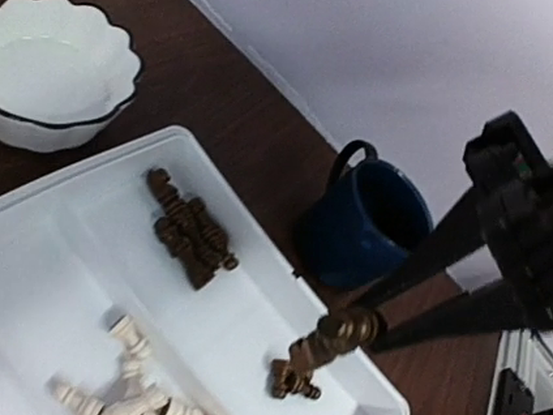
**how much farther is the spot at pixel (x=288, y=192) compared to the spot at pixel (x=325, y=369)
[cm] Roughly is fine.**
9

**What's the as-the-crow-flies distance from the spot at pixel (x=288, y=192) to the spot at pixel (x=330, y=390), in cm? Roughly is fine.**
18

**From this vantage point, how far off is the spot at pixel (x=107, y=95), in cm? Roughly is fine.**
32

